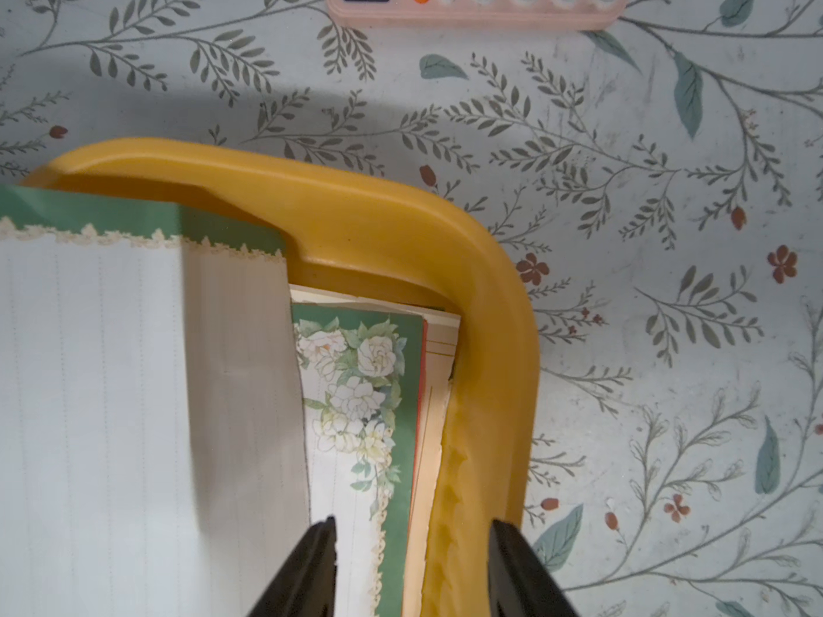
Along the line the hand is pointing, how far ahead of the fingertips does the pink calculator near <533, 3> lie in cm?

15.9

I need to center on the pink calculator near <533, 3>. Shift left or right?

right

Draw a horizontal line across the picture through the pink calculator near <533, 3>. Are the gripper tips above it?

no

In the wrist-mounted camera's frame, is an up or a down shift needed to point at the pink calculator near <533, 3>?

up

